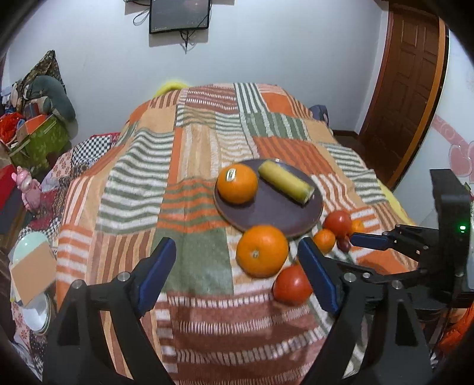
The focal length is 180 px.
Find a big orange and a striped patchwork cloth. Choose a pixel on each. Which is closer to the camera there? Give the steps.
Big orange: pixel (262, 248), depth ≈ 19.6 cm
Striped patchwork cloth: pixel (216, 326), depth ≈ 15.6 cm
Compare the depths: 15.6 < 19.6
Closer to the camera: striped patchwork cloth
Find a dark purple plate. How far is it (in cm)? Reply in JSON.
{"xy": [270, 207], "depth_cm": 30.2}
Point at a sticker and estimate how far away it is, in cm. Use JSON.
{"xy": [231, 174], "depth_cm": 27.5}
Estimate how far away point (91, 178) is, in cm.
26.2
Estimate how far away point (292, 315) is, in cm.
16.7
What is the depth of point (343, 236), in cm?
24.5
